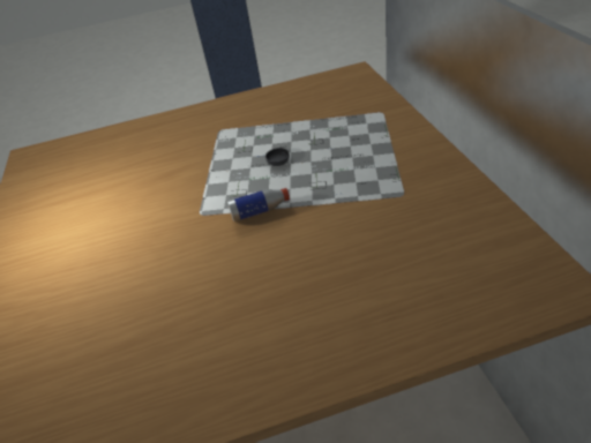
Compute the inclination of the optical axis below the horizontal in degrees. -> 41 deg
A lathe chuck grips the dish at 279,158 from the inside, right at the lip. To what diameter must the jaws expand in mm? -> 61 mm
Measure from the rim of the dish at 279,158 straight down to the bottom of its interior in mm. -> 14 mm
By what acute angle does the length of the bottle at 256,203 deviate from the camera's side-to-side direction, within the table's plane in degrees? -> 19 deg
